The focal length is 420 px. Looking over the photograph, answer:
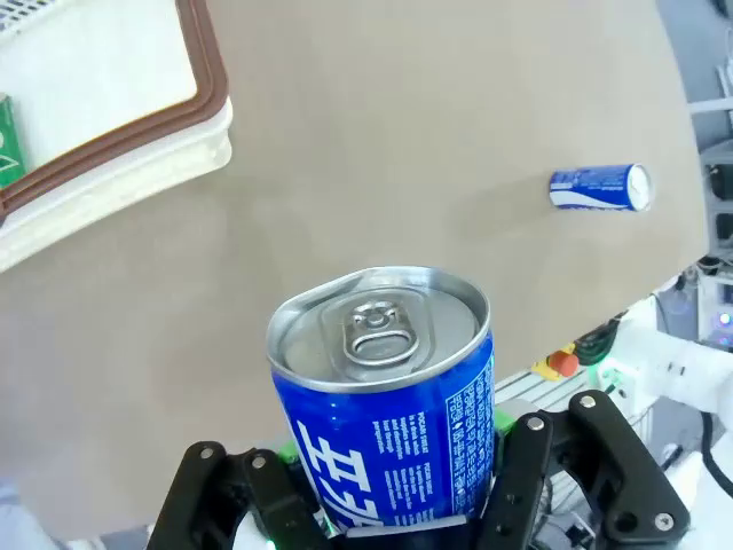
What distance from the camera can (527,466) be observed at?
0.084 meters

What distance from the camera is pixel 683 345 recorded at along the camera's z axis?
1.914 ft

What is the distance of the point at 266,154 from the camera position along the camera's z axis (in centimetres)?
38.1

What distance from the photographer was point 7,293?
31.5 centimetres

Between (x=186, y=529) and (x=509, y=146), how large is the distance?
19.17 inches

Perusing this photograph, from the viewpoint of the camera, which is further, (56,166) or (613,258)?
(613,258)

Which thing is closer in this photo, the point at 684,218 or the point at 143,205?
the point at 143,205

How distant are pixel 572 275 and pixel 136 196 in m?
0.522

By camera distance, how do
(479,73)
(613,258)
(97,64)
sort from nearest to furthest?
(97,64)
(479,73)
(613,258)

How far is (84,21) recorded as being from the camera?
295mm

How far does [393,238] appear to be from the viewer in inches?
16.96

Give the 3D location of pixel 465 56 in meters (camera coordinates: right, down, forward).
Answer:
(0.114, -0.262, 0.426)

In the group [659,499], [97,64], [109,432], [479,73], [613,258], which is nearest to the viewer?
[659,499]

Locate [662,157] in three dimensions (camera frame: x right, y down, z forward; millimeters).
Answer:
(494, -208, 550)

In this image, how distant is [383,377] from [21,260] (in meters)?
0.426

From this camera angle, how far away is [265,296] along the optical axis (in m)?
0.400

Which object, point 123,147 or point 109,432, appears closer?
point 123,147

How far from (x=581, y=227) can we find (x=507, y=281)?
142 mm

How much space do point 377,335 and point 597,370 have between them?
0.789 meters

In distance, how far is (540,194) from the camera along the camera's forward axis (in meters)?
0.479

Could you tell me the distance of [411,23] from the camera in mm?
402

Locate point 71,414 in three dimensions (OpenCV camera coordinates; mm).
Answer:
(-319, 143, 351)

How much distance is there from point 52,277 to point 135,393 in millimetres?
147
